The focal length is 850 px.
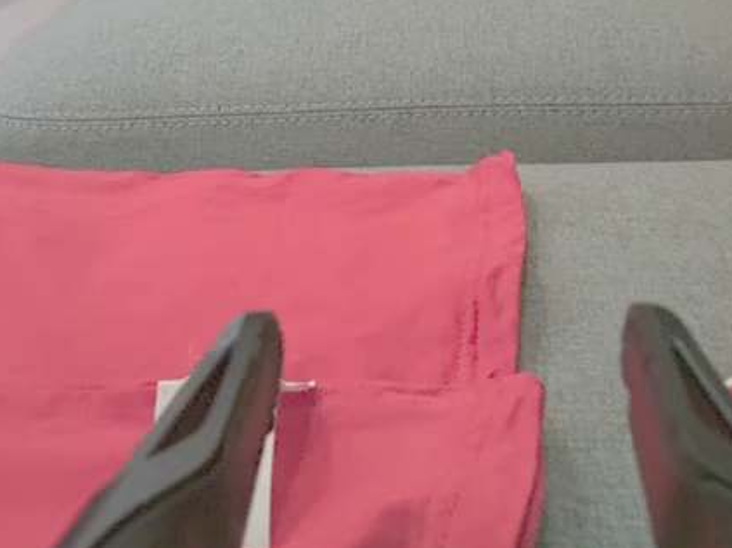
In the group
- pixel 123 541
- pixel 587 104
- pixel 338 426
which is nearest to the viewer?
pixel 123 541

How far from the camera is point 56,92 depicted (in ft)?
1.73

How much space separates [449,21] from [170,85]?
0.17 metres

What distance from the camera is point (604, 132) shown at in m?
0.45

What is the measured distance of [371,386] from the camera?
0.21 m

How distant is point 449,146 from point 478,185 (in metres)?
0.17

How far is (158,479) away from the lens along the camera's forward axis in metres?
0.08

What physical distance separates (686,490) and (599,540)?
0.10m

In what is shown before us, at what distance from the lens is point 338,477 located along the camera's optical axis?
0.18m

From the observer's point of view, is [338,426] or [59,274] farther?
[59,274]

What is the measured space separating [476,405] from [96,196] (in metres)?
0.19

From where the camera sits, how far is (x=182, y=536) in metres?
0.08

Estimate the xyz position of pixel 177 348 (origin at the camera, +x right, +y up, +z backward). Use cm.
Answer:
(-5.1, -2.0, -24.0)

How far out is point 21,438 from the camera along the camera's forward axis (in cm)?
21.3

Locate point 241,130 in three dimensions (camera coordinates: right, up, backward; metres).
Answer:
(-0.070, 0.082, -0.490)

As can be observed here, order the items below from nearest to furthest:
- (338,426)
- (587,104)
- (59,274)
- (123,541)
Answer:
(123,541)
(338,426)
(59,274)
(587,104)

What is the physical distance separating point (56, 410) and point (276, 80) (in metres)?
0.31

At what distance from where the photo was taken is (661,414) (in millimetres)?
88

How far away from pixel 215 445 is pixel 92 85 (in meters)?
0.48

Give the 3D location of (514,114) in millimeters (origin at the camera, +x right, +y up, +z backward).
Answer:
(81, 87, -459)

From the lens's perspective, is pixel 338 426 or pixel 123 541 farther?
pixel 338 426

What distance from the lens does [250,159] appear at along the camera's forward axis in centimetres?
49.2
